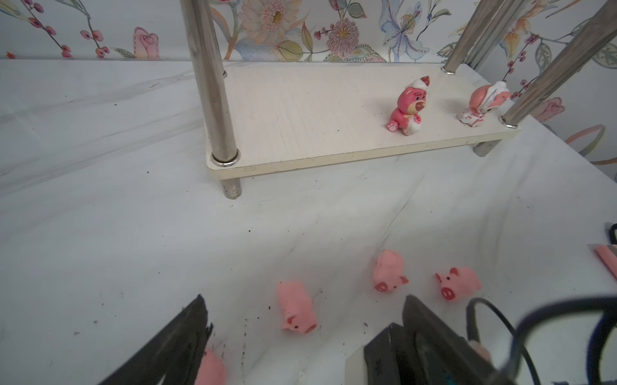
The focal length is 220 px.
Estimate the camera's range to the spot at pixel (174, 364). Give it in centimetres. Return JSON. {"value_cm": 7.4}
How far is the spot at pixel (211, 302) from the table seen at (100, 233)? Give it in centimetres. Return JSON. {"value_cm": 14.6}
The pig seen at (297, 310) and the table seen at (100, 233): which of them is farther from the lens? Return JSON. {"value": "table"}
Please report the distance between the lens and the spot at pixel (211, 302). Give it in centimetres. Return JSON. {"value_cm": 21.6}
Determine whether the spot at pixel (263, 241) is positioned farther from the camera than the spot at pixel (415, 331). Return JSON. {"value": true}
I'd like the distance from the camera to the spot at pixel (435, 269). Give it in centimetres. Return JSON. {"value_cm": 27.1}
